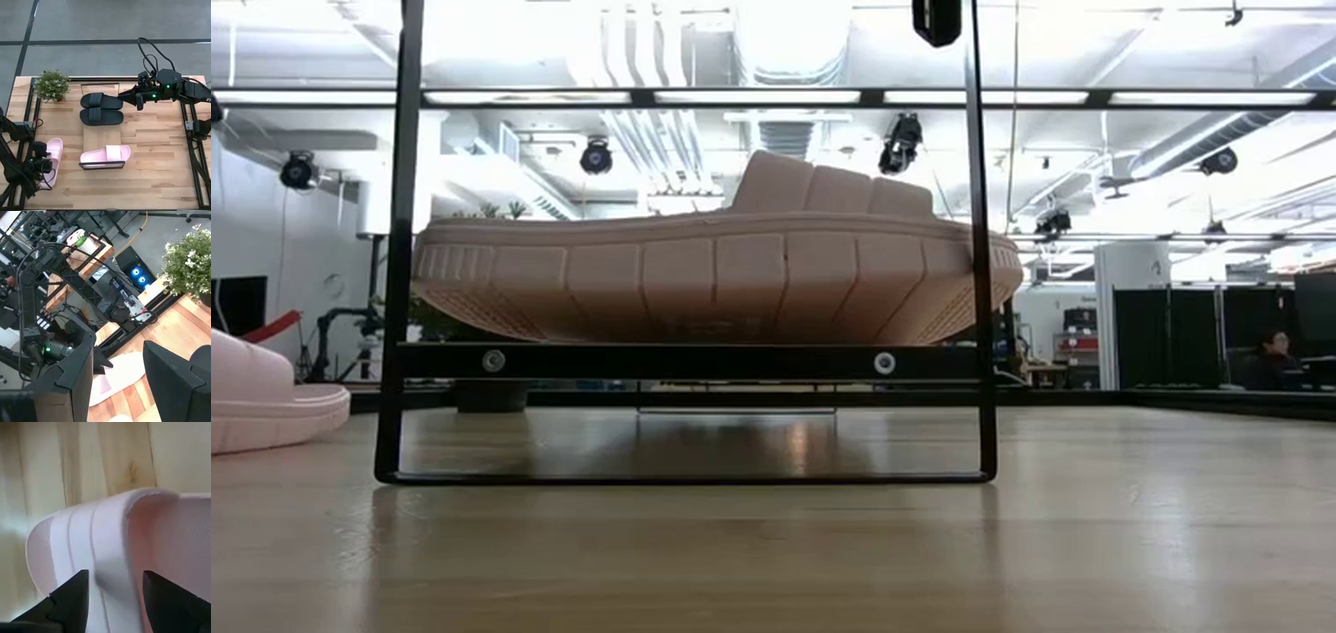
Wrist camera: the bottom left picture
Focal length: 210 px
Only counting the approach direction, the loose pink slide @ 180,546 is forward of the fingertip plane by 3.8 centimeters.
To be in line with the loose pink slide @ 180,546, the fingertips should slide 4.6 centimeters to the right.
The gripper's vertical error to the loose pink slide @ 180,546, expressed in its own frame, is 0.3 centimeters up.
